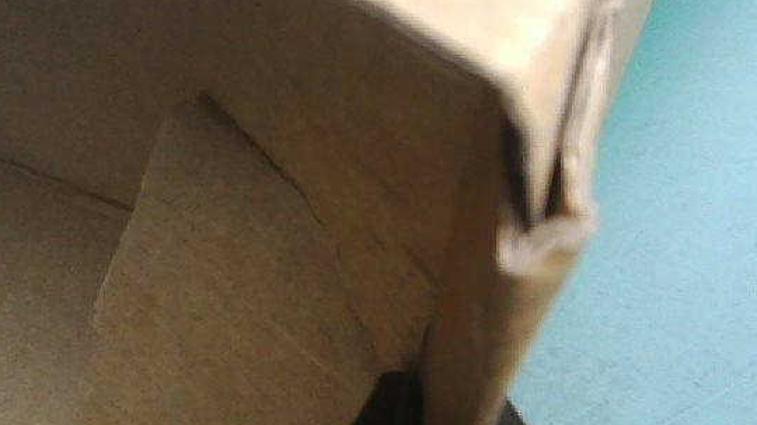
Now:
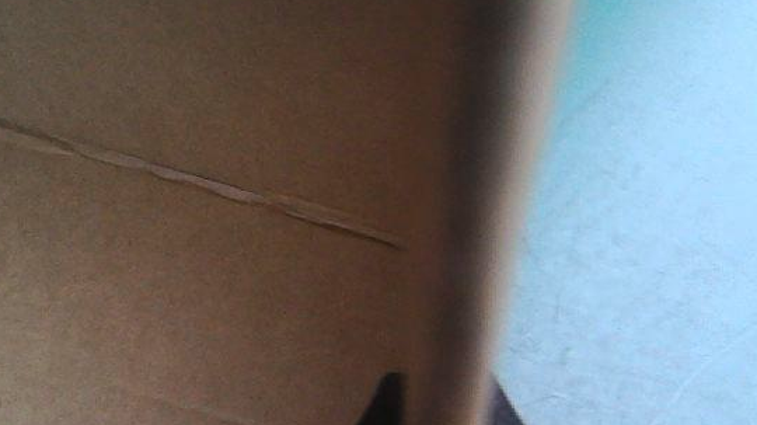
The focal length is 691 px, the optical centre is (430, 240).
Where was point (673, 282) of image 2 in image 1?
[596, 388]
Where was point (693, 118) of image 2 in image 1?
[619, 256]
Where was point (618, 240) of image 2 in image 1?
[555, 352]
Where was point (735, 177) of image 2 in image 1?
[649, 305]
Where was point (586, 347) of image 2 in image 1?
out of view
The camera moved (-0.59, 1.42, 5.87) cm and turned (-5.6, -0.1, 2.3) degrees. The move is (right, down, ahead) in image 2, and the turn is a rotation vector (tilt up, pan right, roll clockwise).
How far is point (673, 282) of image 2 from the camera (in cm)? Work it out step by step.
Match in image 1: (596, 388)
Lens distortion: small
Corrected for the turn = (596, 388) rotated by (5.6, 0.1, -2.3) degrees = (599, 312)
Disparity in x = 599 - 673 = -74 px
Pixels from centre = 599 - 430 = 169 px
Depth = (focal length * move right - pixels from centre * move ahead) / disparity = (691 * (-0.59) - 169 * 5.87) / (-74) = (-407.69 - 992.03) / (-74) = -1399.72 / (-74) = 18.9 cm
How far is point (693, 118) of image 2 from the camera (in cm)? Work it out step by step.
Match in image 1: (619, 256)
Lens distortion: small
Corrected for the turn = (619, 256) rotated by (5.6, 0.1, -2.3) degrees = (620, 181)
Disparity in x = 620 - 693 = -73 px
Pixels from centre = 620 - 430 = 190 px
Depth = (focal length * move right - pixels from centre * move ahead) / disparity = (691 * (-0.59) - 190 * 5.87) / (-73) = (-407.69 - 1115.3) / (-73) = -1522.99 / (-73) = 20.9 cm
